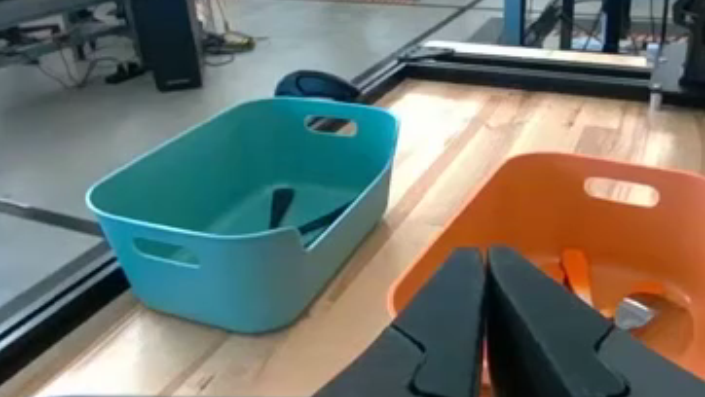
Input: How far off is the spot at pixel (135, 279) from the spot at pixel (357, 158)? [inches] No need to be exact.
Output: Roughly 8 inches
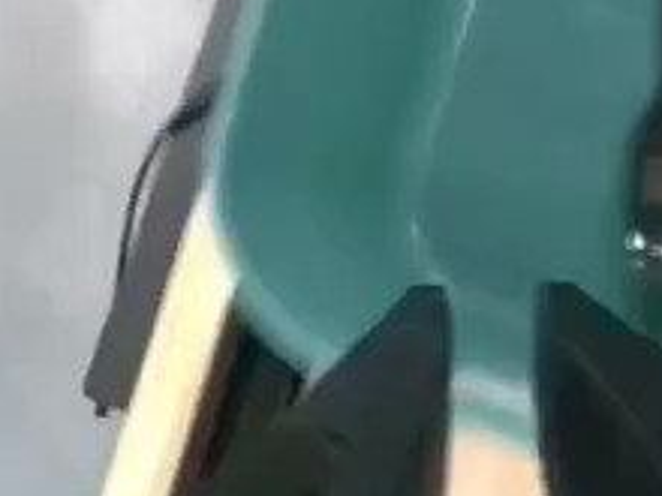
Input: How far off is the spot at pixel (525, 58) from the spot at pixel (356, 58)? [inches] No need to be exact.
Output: Roughly 2 inches
